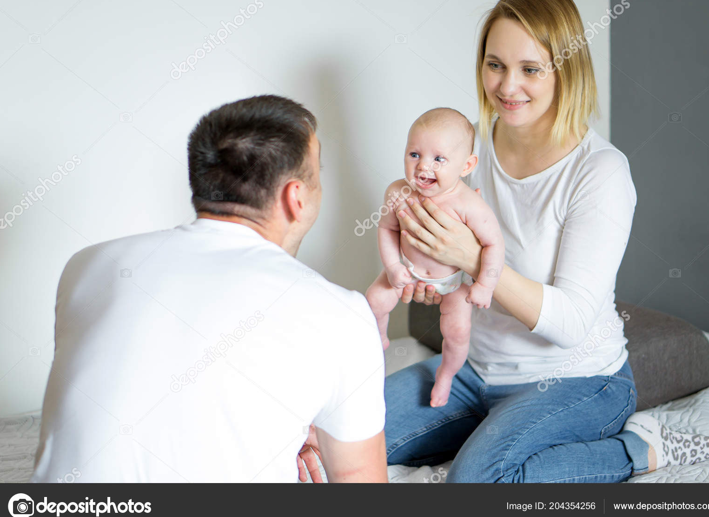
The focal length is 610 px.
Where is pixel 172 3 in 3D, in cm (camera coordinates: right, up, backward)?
(-58, 81, -193)

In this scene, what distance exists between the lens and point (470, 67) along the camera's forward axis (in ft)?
7.88

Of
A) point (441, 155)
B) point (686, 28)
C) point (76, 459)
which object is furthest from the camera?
point (686, 28)

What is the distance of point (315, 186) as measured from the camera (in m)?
1.06

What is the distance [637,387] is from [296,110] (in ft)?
4.43

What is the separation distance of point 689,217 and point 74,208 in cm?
224

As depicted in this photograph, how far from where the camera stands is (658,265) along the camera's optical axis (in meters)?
2.55

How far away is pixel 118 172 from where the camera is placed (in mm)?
1990

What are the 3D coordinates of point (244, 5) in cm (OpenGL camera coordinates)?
(-37, 84, -202)

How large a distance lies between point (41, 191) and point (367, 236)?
117 centimetres

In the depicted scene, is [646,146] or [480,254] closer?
[480,254]

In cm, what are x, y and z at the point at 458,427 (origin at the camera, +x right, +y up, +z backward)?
(28, -45, -162)

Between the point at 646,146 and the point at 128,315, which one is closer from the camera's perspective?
the point at 128,315

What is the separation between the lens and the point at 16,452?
1.71 meters

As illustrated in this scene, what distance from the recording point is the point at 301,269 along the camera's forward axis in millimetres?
922

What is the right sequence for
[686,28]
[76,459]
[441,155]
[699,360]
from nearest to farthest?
[76,459] < [441,155] < [699,360] < [686,28]

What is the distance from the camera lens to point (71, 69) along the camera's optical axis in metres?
1.86

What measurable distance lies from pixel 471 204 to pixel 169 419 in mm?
829

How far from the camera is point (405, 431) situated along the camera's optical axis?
5.30 feet

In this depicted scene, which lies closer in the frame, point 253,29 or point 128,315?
point 128,315

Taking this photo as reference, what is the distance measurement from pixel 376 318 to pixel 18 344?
127 centimetres

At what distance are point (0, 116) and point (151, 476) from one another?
1.44 m

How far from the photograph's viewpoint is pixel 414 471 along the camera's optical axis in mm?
1592
